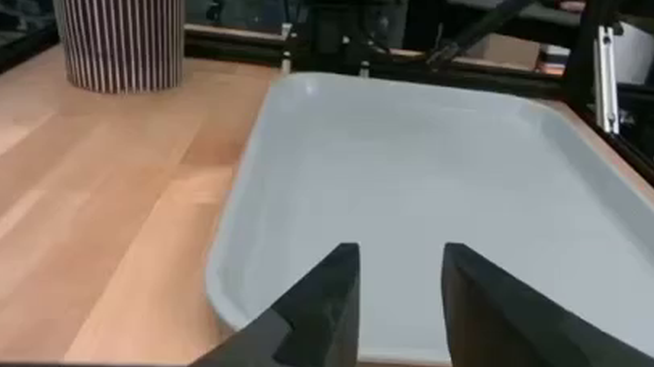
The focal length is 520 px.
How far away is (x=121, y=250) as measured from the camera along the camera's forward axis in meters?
0.348

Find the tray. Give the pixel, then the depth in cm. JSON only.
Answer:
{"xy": [479, 203], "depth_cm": 45.3}

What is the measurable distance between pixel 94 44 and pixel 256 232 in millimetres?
324

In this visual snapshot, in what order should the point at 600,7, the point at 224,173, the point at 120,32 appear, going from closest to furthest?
1. the point at 224,173
2. the point at 120,32
3. the point at 600,7

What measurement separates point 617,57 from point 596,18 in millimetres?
65

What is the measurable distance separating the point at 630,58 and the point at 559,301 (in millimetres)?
565

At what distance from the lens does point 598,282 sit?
1.202ft

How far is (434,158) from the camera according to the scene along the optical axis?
52.7 cm

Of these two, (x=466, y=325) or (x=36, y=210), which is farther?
(x=36, y=210)

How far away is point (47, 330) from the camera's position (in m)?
0.281

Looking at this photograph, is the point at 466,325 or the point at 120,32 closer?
the point at 466,325

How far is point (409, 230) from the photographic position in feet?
1.316

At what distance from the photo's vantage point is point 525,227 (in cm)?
42.5

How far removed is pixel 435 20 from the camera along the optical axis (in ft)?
2.626

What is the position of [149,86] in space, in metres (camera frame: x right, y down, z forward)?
(-0.199, -0.109, 0.593)

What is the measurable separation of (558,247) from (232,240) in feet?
0.826

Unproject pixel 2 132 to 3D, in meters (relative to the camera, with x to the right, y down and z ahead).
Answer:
(-0.289, -0.045, 0.475)

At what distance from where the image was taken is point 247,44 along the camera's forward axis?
0.743 metres
